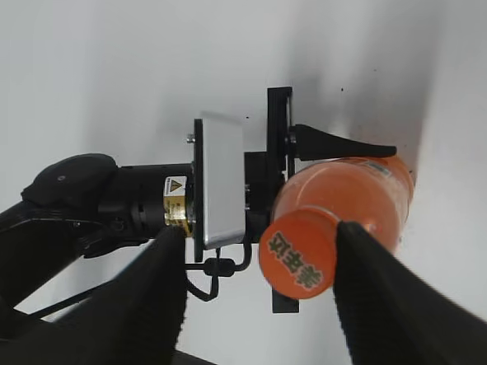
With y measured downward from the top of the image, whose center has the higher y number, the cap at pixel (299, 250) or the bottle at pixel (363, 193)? The cap
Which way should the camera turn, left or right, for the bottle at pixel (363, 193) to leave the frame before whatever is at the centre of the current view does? Left
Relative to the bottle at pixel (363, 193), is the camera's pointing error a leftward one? Yes
